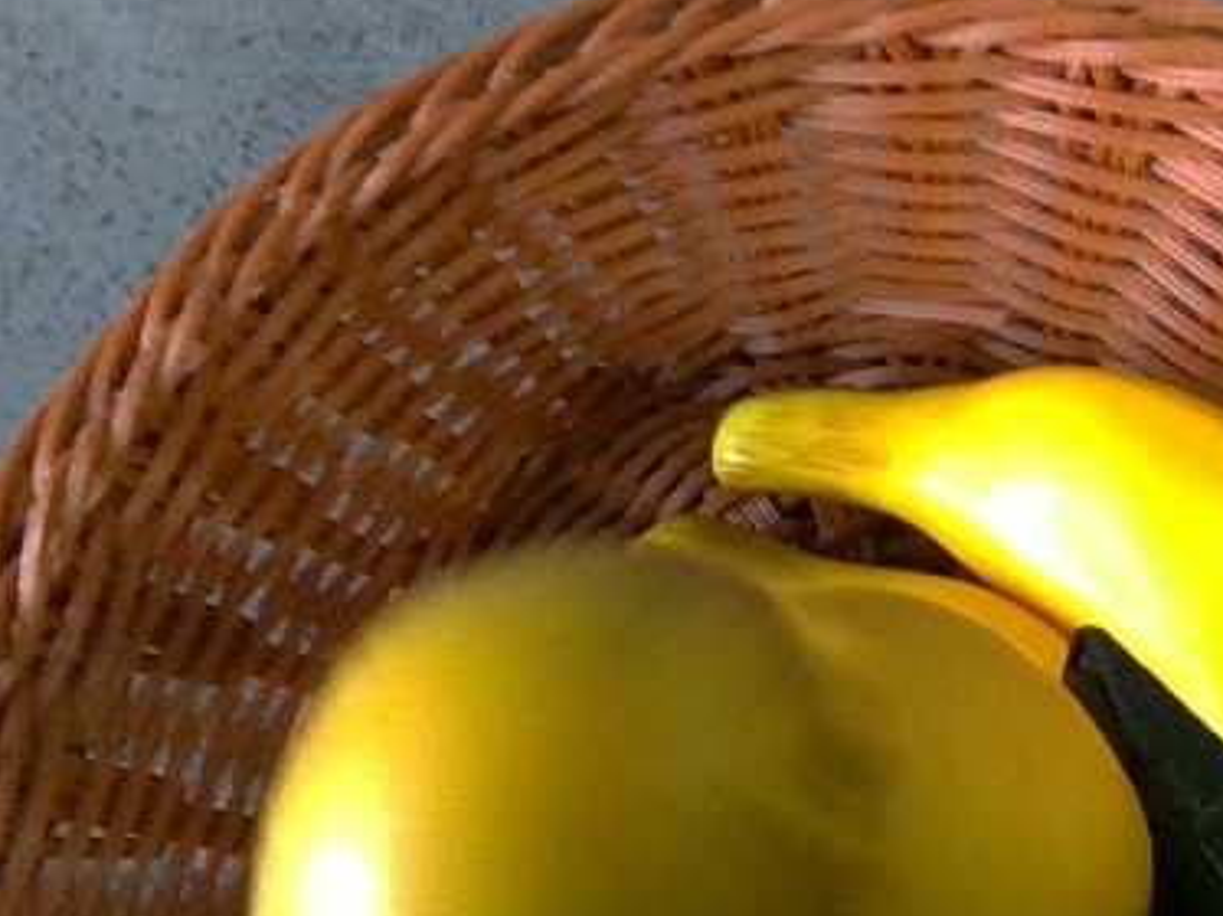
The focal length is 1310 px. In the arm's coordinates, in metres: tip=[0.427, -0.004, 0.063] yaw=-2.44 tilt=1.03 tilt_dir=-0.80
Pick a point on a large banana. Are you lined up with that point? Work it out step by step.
Large banana: at (1133, 511)
Going straight down, the gripper lands at: (831, 674)
Error right in the image ≈ 0.036 m
Error up in the image ≈ 0.035 m
Image right, in the arm's axes = (cos(yaw), sin(yaw)) = (cos(-2.44), sin(-2.44)) = (-0.764, -0.645)
Image up, in the arm's axes = (-sin(yaw), cos(yaw)) = (0.645, -0.764)
Move = error right × image right + error up × image up = 0.036 × (-0.764, -0.645) + 0.035 × (0.645, -0.764) = (-0.005, -0.050) m
Target = tip + move = (0.427, -0.004) + (-0.005, -0.050) = (0.422, -0.054) m
Length of the move = √((-0.005)² + (-0.050)²) = 0.050 m
Lined up (within 0.02 m)? 0.050 ≥ 0.02, so no
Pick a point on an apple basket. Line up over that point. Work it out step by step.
Apple basket: at (472, 325)
Going straight down, the gripper lands at: (831, 674)
Error right in the image ≈ -0.054 m
Error up in the image ≈ 0.071 m
Image right, in the arm's axes = (cos(yaw), sin(yaw)) = (cos(-2.44), sin(-2.44)) = (-0.764, -0.645)
Image up, in the arm's axes = (-sin(yaw), cos(yaw)) = (0.645, -0.764)
Move = error right × image right + error up × image up = -0.054 × (-0.764, -0.645) + 0.071 × (0.645, -0.764) = (0.087, -0.019) m
Target = tip + move = (0.427, -0.004) + (0.087, -0.019) = (0.514, -0.023) m
Length of the move = √(0.087² + (-0.019)²) = 0.089 m
Lined up before moving (within 0.02 m)? 0.089 ≥ 0.02, so no
